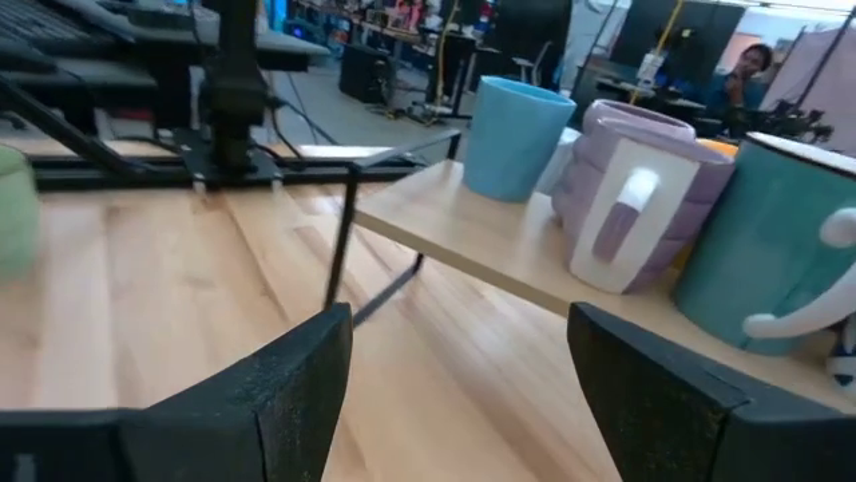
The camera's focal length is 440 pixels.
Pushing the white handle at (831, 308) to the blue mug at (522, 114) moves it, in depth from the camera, farther
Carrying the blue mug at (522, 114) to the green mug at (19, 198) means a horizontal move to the left in the frame.
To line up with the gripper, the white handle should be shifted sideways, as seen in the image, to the left.
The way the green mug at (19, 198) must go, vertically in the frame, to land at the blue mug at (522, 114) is up.
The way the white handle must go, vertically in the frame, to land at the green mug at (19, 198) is up.
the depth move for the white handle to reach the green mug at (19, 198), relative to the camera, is farther
